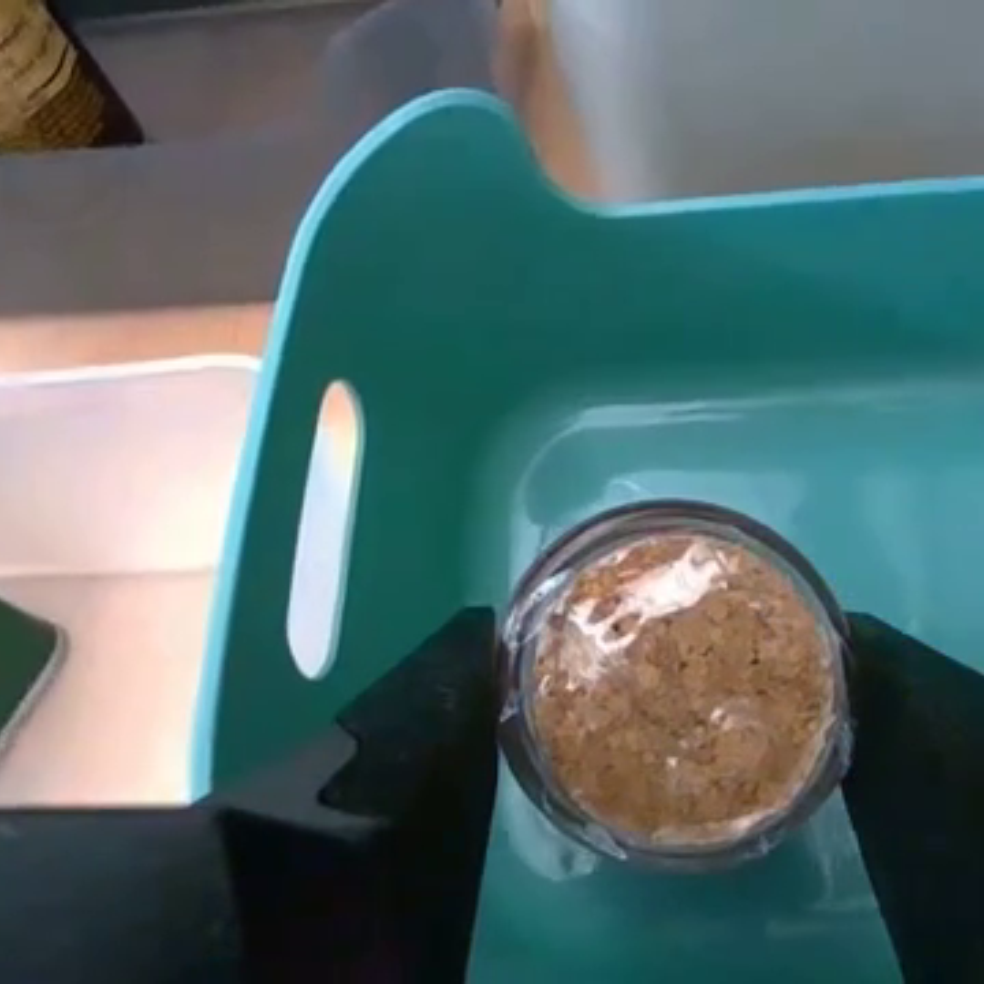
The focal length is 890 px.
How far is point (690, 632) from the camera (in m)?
0.09
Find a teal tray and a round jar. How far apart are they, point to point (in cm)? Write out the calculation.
Teal tray: at (963, 370), depth ~ 19.3 cm
Round jar: at (676, 698), depth ~ 9.2 cm
Gap across the image ~ 9.1 cm
Depth gap = 19.3 - 9.2 = 10.1 cm
Total distance = sqrt(gap across the image**2 + depth gap**2) = sqrt(9.1**2 + 10.1**2) = 13.6 cm
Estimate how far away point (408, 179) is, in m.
0.15
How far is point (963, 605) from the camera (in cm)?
17.3
